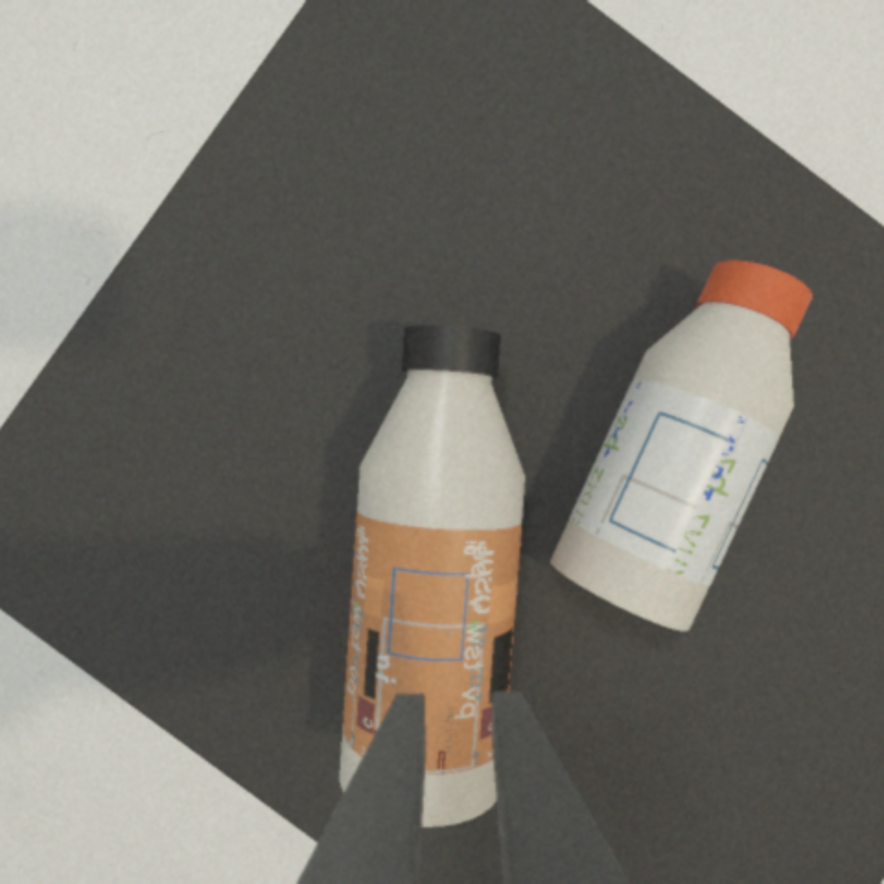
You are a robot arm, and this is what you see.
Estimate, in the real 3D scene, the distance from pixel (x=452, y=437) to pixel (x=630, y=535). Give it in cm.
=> 5.8 centimetres
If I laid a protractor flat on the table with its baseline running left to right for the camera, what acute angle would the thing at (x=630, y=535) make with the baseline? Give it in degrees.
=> 66 degrees
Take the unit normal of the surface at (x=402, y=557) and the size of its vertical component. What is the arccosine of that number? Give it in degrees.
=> 21 degrees
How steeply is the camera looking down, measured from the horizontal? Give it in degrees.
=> 88 degrees
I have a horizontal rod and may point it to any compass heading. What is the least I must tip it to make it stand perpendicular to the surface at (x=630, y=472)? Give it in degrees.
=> 43 degrees
